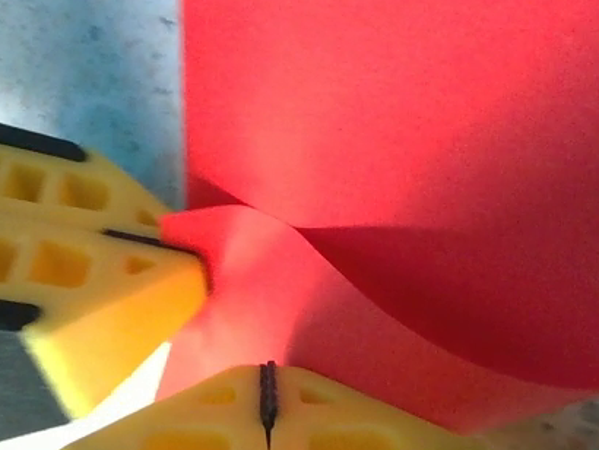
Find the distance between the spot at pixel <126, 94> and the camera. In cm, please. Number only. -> 15
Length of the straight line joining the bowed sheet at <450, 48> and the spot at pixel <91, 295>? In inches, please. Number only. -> 3
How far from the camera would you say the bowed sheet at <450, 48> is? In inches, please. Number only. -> 3
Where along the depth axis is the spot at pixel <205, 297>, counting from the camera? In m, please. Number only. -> 0.13
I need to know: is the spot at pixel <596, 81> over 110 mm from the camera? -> No.
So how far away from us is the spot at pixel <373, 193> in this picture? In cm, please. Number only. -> 9
